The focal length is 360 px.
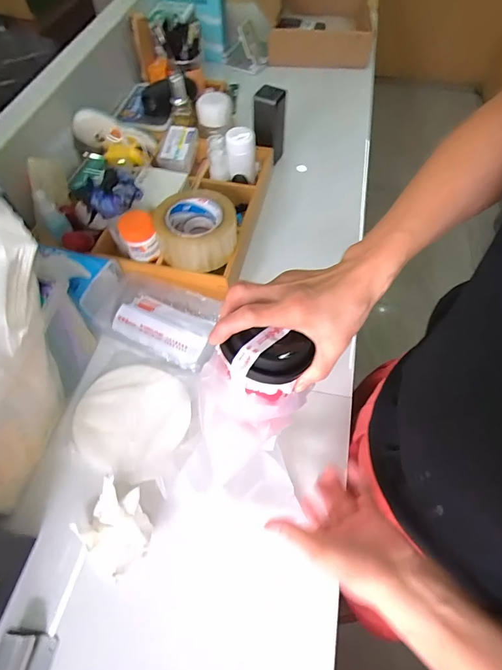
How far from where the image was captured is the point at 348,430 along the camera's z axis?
48.9 cm

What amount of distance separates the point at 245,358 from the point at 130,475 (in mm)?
242

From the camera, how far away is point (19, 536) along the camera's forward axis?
409mm

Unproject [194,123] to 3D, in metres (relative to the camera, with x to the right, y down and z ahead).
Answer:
(-0.115, -0.429, 0.758)

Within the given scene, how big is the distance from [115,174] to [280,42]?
0.71 m

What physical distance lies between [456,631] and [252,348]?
0.24 meters

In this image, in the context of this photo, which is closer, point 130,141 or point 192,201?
point 192,201

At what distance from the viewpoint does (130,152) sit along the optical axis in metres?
0.66

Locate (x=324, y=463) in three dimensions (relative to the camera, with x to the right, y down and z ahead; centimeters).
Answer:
(9.4, 16.6, 46.2)

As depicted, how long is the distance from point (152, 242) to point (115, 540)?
394mm

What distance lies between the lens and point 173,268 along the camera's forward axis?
560 mm

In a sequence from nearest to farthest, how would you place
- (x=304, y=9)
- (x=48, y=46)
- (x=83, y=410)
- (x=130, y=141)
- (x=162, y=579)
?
(x=162, y=579) → (x=83, y=410) → (x=130, y=141) → (x=304, y=9) → (x=48, y=46)

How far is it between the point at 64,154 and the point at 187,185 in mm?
205

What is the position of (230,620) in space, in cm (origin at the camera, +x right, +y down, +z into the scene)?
(-2.2, 30.9, 38.7)

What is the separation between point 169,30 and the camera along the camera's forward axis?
2.599ft

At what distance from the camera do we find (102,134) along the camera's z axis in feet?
2.17

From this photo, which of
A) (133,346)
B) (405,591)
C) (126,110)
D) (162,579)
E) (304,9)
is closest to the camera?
(405,591)

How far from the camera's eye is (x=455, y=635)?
237 mm

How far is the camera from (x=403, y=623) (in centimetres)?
25.4

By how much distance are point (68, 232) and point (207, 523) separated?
0.46m

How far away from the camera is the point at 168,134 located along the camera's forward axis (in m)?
0.71

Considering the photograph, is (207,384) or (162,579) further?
(162,579)

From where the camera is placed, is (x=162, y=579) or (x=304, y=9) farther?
(x=304, y=9)
